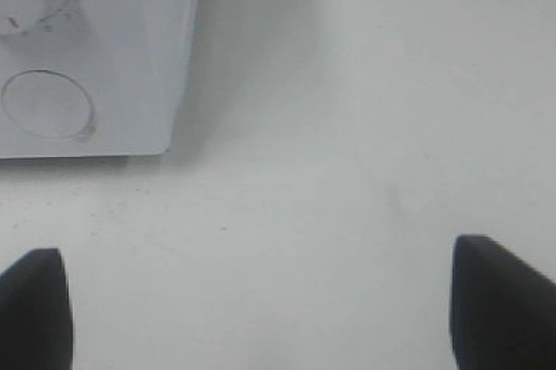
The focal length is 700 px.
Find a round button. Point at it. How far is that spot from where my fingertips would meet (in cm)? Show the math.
Where the fingertips would meet: pixel (249, 291), depth ~ 12.0 cm
Round button: pixel (46, 104), depth ~ 27.6 cm
Ahead = object depth - fingertip depth = 27.6 - 12.0 = 15.6 cm
Right of the fingertips ~ -8.0 cm
Down from the fingertips ~ -3.3 cm
Total distance = sqrt(ahead**2 + right**2 + down**2) = sqrt(15.6**2 + (-8.0)**2 + (-3.3)**2) = 17.8 cm
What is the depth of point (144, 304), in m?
0.256
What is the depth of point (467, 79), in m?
0.370
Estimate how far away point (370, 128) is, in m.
0.336
